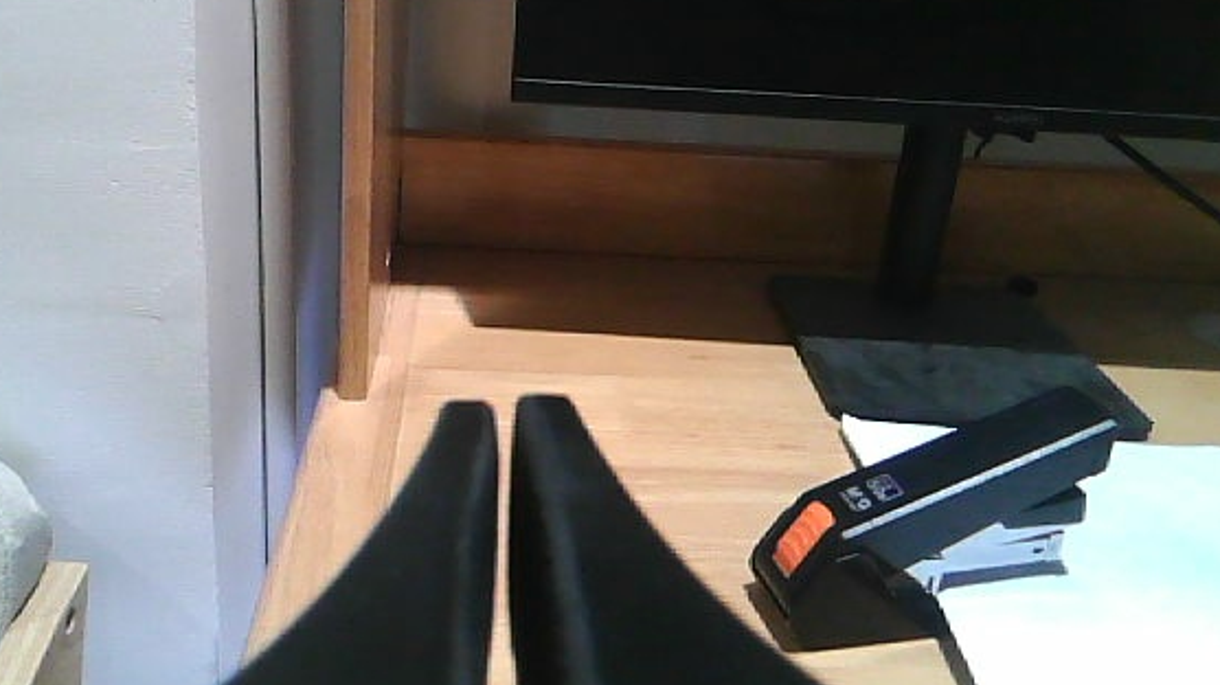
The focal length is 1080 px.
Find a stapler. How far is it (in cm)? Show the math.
Pixel: (979, 501)
Edges: (774, 603), (1106, 463)
Size in the image = sqrt((1106 - 774)**2 + (603 - 463)**2) = 360 px
Actual size ~ 14.3 cm
Depth = focal length * actual size / size in the image = 1080 * 14.3 / 360 = 42.9 cm
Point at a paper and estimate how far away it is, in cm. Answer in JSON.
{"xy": [1102, 664], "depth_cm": 41.5}
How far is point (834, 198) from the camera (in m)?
0.766
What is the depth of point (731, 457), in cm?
54.9
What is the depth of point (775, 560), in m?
0.433
